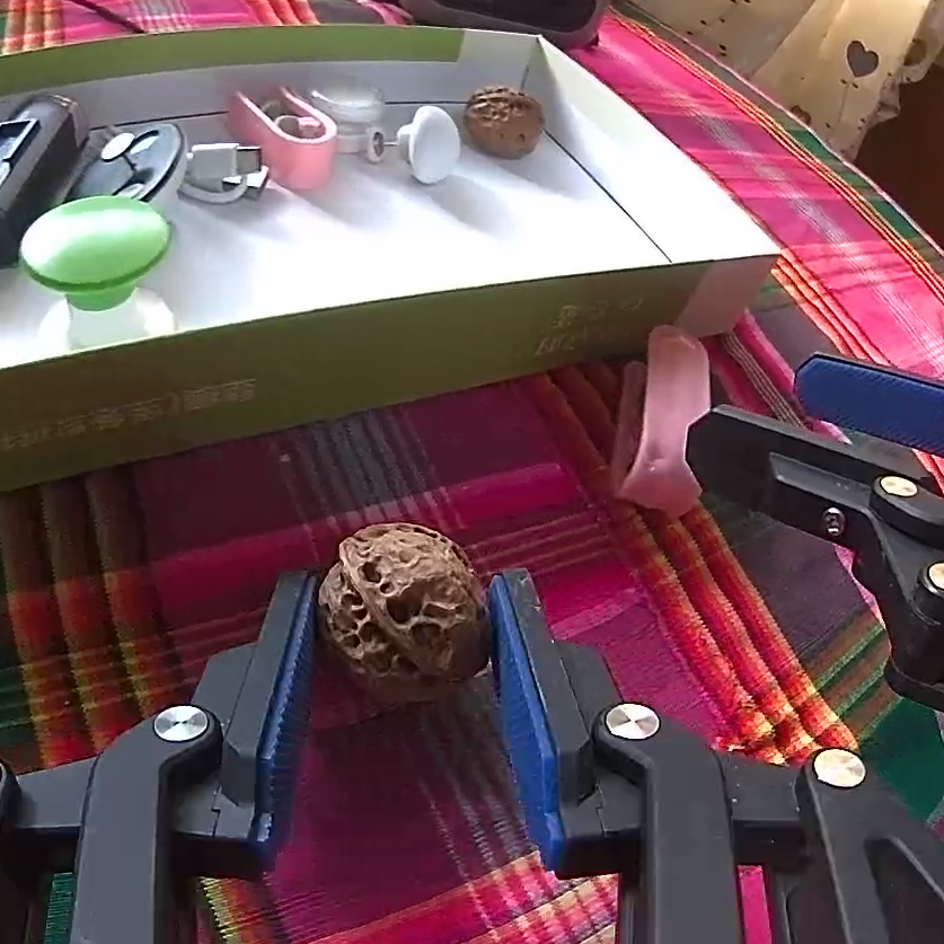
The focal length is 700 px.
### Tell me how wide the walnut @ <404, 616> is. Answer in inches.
Somewhere near 1.0 inches.

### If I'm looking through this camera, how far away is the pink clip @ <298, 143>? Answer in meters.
Roughly 0.198 meters.

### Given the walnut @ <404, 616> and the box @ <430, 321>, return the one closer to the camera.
The nearer one is the walnut.

